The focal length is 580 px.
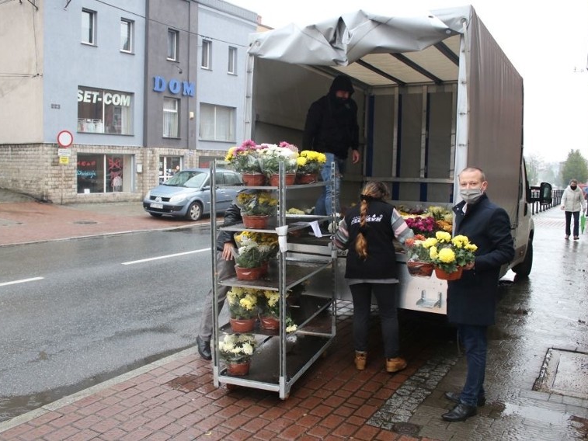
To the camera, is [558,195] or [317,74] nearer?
[317,74]

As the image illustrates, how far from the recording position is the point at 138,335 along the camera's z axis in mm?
6581

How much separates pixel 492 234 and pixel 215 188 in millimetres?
2134

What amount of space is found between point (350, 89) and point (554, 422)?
13.8 feet

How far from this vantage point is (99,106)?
80.6 ft

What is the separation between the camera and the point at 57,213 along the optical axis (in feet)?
66.2

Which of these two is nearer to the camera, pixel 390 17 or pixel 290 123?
pixel 390 17

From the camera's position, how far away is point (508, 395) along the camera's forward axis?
16.0 ft

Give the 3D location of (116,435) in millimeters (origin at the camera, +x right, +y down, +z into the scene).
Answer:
(-1243, 1513, 4070)

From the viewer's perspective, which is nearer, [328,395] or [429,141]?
[328,395]

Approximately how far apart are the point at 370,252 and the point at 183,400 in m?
2.00

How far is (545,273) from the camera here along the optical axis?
11254mm

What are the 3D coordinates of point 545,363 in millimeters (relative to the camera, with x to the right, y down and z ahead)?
(2460, 1401, 5741)

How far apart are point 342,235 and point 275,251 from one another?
699 mm

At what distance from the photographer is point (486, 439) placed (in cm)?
409

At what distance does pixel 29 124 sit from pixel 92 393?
20.9 meters

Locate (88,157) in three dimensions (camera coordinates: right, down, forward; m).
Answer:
(-8.58, -2.61, 24.14)

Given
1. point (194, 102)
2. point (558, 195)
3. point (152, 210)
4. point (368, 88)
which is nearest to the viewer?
point (368, 88)

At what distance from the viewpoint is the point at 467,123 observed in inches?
206

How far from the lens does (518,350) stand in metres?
6.12

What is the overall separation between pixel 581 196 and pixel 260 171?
15.7 m

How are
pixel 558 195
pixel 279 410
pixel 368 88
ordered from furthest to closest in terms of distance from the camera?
pixel 558 195 → pixel 368 88 → pixel 279 410

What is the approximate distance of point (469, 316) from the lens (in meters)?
4.35
